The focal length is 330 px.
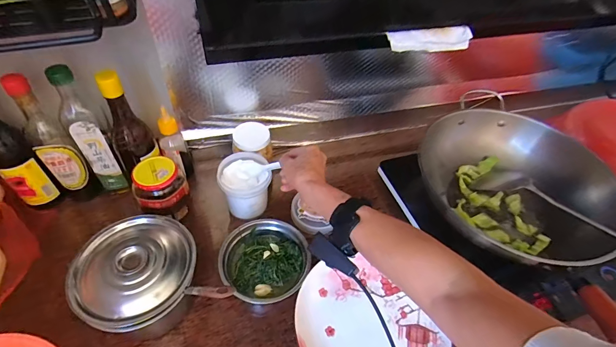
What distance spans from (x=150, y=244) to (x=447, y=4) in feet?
5.087

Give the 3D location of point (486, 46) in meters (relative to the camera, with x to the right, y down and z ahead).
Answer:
(0.717, -0.512, 1.339)

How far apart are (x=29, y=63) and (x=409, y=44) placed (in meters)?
0.633

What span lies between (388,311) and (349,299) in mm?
67

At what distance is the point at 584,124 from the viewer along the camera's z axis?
0.763 m

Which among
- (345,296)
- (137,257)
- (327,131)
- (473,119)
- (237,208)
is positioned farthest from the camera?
(327,131)

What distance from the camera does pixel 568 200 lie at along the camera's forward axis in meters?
0.636

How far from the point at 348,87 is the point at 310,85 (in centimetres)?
11.3

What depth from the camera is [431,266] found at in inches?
12.80

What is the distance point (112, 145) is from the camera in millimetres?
577

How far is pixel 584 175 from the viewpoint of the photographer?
61.2cm

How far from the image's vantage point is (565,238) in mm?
590

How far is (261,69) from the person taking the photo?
885 millimetres

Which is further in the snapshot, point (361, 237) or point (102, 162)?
point (102, 162)

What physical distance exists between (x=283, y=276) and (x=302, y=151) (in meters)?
0.213

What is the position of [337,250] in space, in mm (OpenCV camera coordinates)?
(38, 99, 432)

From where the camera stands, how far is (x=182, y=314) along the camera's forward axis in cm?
52.1

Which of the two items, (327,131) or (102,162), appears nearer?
(102,162)

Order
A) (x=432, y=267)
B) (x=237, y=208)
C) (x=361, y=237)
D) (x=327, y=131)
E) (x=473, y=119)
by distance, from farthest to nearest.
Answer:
(x=327, y=131)
(x=473, y=119)
(x=237, y=208)
(x=361, y=237)
(x=432, y=267)

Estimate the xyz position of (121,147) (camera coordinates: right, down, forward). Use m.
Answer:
(-0.320, -0.044, 0.570)

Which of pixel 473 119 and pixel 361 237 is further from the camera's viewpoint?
pixel 473 119

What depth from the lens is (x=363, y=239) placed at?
393 mm

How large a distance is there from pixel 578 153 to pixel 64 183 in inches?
37.07
